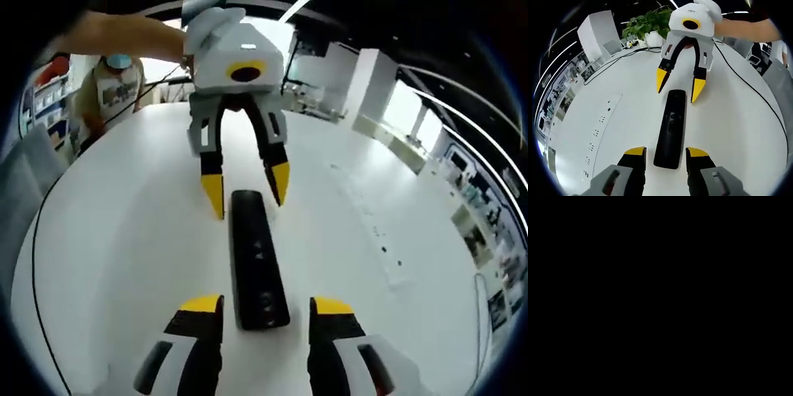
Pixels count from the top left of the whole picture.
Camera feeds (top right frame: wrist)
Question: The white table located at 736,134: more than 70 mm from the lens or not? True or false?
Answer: true

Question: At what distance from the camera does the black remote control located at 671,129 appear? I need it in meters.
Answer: 0.138 m

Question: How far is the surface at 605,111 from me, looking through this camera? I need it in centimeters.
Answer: 20.8 cm

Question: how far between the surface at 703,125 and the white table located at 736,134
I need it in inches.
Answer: 2.9 in

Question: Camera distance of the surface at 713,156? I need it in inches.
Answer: 4.3 in

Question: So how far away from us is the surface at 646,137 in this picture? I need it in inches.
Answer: 5.9 in

